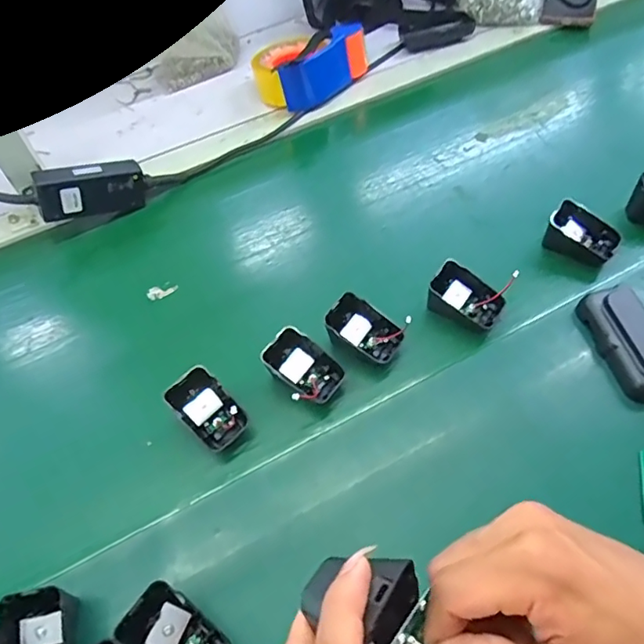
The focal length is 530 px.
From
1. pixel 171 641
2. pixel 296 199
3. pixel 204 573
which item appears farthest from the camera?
pixel 296 199

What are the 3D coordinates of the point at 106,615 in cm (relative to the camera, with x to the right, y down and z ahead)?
(-15.4, 21.0, 38.0)

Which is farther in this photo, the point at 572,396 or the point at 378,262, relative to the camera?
the point at 378,262

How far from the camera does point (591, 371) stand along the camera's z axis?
466mm

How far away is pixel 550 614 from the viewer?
0.196 m

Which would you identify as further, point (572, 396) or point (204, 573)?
point (572, 396)

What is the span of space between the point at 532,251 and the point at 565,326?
0.100m

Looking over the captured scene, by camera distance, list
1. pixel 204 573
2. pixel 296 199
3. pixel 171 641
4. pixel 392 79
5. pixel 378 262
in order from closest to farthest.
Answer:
pixel 171 641 → pixel 204 573 → pixel 378 262 → pixel 296 199 → pixel 392 79

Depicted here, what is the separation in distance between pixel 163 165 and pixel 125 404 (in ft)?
1.061

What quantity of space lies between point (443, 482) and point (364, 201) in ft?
1.078

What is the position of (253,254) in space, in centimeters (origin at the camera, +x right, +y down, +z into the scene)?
(-7.6, -7.5, 58.8)

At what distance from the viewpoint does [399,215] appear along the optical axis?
0.594m

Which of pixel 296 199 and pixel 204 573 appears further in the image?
pixel 296 199

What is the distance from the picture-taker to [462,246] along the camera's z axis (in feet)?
1.844

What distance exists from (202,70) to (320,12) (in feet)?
0.697

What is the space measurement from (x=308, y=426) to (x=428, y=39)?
663 mm

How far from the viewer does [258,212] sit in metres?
0.628

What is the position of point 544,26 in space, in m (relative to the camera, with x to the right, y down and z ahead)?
(0.344, -0.457, 0.821)

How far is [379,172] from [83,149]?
1.343 feet

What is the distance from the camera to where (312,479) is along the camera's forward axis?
0.423 m

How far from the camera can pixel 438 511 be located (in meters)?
0.424

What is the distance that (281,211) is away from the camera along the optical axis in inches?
24.59

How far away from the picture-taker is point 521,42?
32.81 inches
